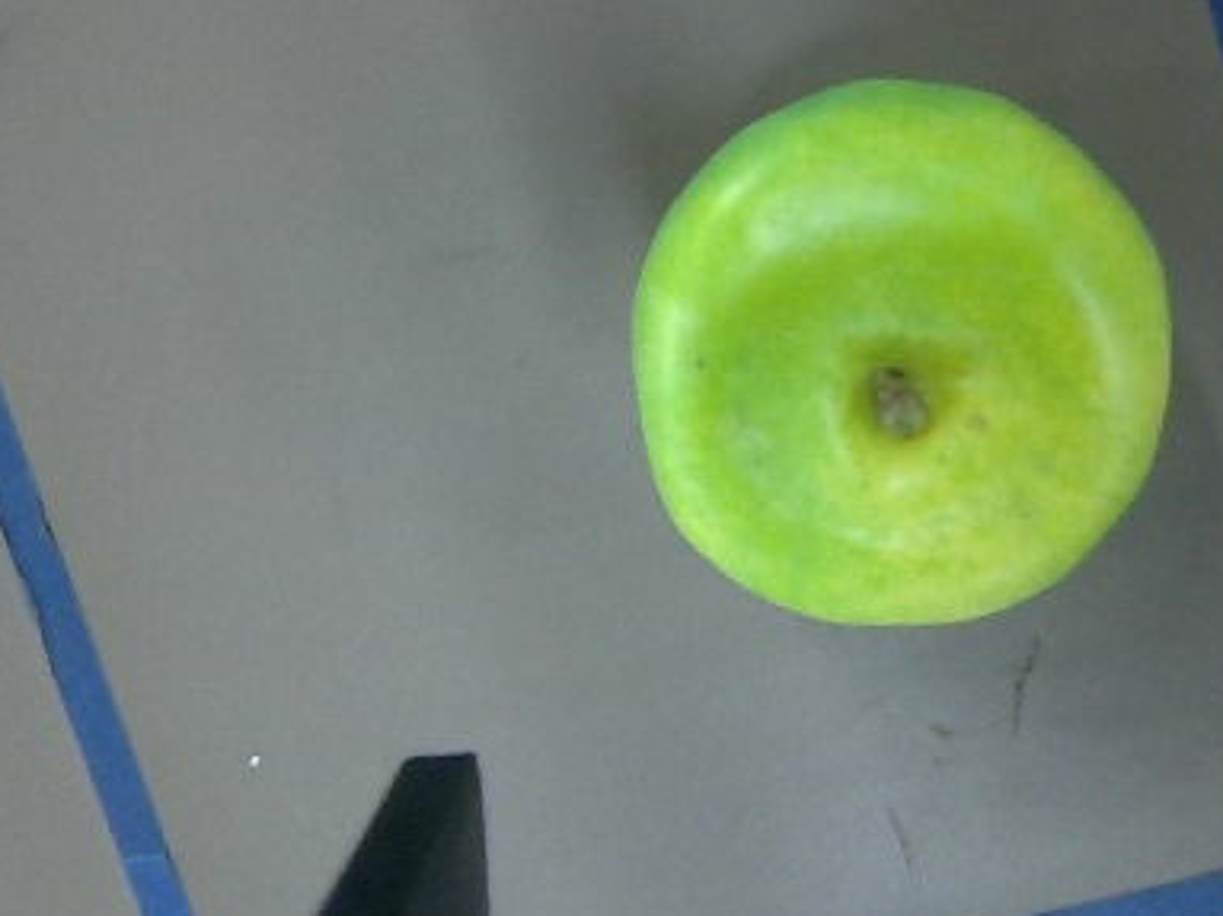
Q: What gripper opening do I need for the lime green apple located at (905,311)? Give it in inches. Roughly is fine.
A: About 3 inches.
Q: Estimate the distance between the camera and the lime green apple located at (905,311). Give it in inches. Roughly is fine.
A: About 8 inches.
